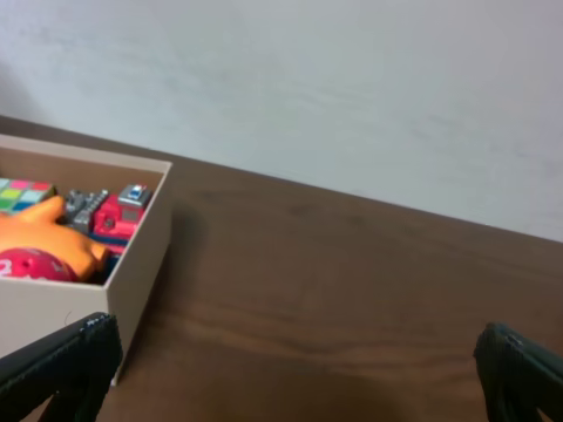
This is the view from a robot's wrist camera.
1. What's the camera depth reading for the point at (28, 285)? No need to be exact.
23 cm
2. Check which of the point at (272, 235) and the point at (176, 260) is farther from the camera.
the point at (272, 235)
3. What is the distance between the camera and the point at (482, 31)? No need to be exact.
48 cm
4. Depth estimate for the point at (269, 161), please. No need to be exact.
62 cm
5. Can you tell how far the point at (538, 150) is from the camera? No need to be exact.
55 cm
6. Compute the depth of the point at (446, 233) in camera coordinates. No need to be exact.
58 cm
